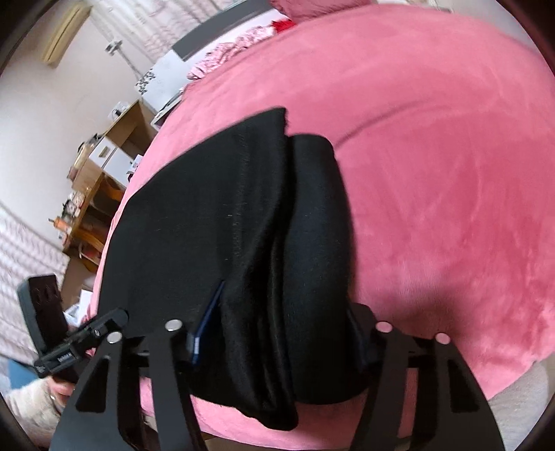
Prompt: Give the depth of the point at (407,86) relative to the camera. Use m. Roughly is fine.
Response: 0.19 metres, roughly.

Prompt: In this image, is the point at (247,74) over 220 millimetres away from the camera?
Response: Yes

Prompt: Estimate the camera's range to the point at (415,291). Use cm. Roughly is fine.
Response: 11 centimetres.

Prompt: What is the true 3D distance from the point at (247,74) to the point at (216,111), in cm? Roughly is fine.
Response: The distance is about 20 centimetres.

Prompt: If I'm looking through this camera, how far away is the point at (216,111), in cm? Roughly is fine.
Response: About 42 centimetres.

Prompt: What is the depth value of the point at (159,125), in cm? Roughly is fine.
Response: It's roughly 154 centimetres from the lens.

